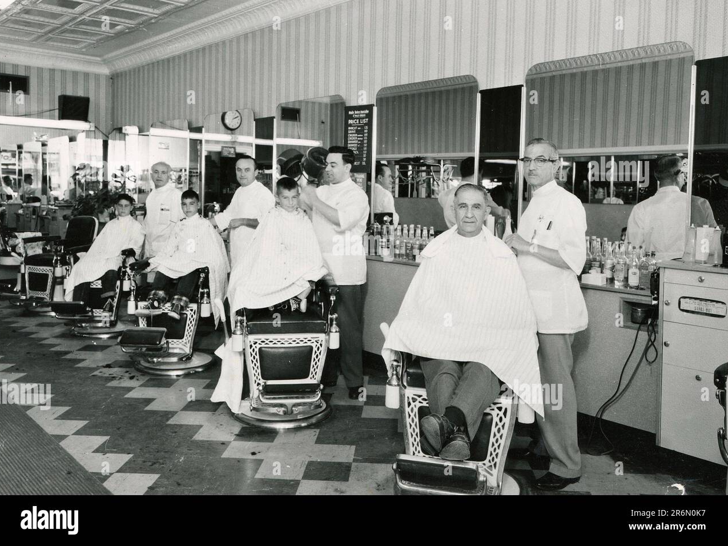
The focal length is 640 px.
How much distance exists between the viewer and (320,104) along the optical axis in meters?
4.80

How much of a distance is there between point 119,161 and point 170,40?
2011mm

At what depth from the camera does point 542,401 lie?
226 cm

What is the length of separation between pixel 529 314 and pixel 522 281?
129 mm

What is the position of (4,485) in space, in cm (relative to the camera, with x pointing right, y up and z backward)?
(-131, -78, -232)

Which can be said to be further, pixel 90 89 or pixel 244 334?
pixel 90 89

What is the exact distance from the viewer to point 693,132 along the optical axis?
2.82 metres

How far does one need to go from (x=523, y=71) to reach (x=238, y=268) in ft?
6.14

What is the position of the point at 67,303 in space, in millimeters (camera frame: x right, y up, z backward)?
(-2159, -223, -4626)

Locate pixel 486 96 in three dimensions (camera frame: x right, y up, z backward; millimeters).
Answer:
(698, 1010, -3630)

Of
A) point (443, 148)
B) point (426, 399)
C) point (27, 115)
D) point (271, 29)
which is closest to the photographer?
point (426, 399)

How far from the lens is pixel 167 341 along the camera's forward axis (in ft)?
12.9

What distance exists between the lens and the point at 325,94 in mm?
4769

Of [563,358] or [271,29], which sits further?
[271,29]

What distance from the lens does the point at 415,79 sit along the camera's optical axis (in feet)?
13.4

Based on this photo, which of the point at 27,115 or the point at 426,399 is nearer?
the point at 426,399

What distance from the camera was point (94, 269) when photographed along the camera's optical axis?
4857mm

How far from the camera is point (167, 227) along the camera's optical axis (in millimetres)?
5096

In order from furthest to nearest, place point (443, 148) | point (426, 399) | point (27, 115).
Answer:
point (27, 115) > point (443, 148) > point (426, 399)

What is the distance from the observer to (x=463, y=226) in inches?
96.4

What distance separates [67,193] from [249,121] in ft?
13.1
